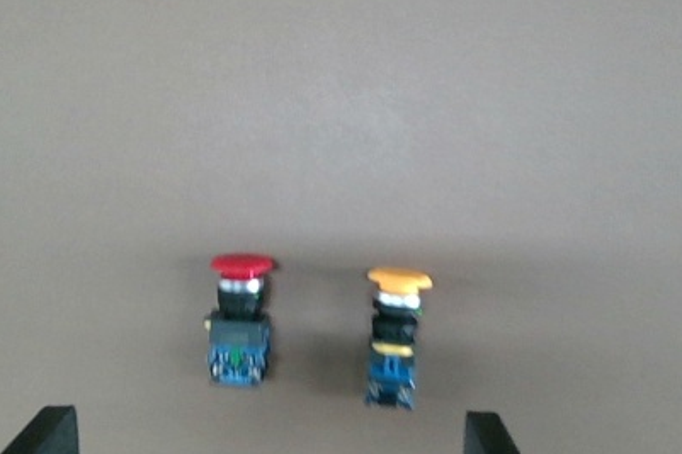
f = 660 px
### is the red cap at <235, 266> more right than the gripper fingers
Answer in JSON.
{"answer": false}

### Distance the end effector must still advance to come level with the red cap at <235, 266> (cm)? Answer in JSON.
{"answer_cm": 24}

